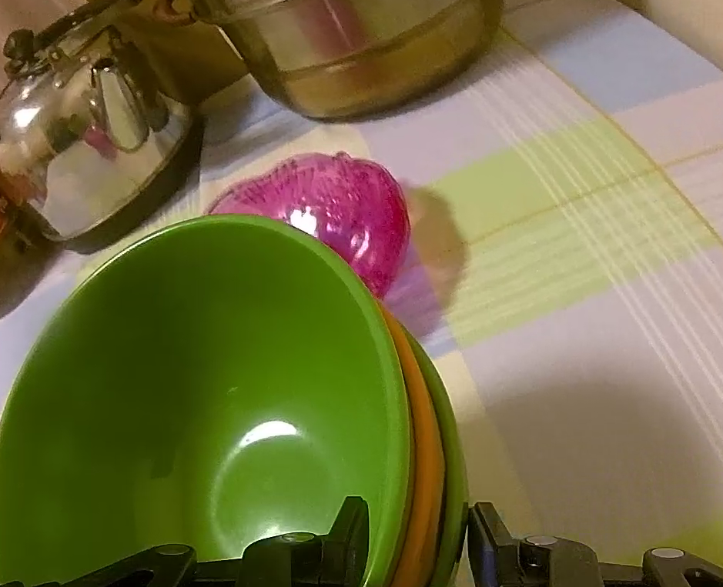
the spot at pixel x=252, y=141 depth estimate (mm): 578
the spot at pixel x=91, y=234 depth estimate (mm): 573
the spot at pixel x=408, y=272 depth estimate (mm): 383
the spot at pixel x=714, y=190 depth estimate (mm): 320
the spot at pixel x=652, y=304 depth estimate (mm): 294
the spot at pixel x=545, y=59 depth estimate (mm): 466
